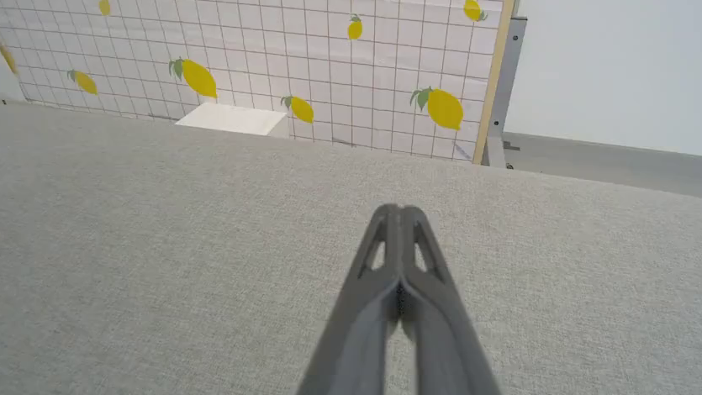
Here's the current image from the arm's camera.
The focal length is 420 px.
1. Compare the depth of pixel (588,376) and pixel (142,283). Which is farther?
pixel (142,283)
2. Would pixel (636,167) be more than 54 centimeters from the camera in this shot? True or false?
True.
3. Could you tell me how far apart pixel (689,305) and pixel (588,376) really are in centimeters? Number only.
11.1
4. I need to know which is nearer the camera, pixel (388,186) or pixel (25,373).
pixel (25,373)
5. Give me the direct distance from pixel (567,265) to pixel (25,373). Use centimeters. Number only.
35.0
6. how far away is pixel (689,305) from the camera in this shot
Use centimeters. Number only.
26.8
